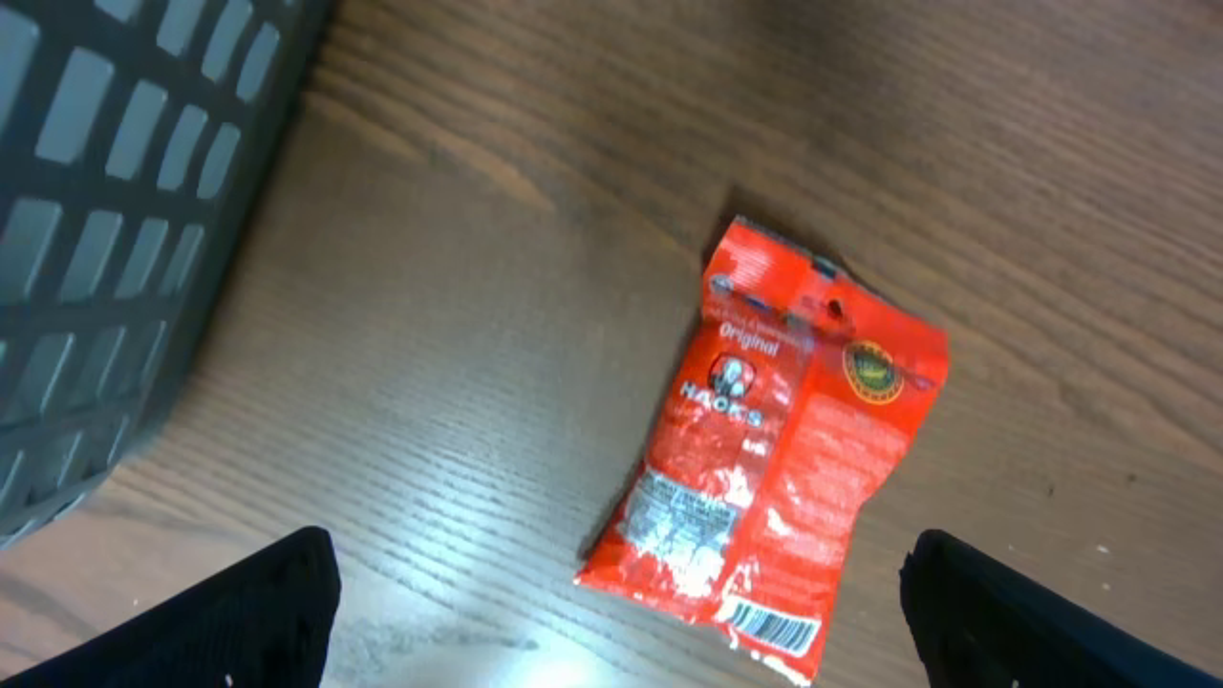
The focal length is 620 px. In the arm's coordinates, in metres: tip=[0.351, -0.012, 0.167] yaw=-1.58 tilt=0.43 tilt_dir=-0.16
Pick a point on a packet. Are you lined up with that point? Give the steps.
Packet: pixel (813, 369)
Going straight down, the gripper lands at: (586, 408)
Gap right in the picture ≈ 0.088 m
Gap up in the picture ≈ 0.020 m
Picture right, in the arm's axes = (cos(yaw), sin(yaw)) = (cos(-1.58), sin(-1.58)) = (-0.009, -1.000)
Picture up, in the arm's axes = (-sin(yaw), cos(yaw)) = (1.000, -0.009)
Move = gap right × picture right + gap up × picture up = 0.088 × (-0.009, -1.000) + 0.020 × (1.000, -0.009) = (0.019, -0.088) m
New position = tip + move = (0.351, -0.012) + (0.019, -0.088) = (0.370, -0.100) m
Length of the move = √(0.019² + (-0.088)²) = 0.090 m
Lined up (within 0.02 m)? 0.090 ≥ 0.02, so no
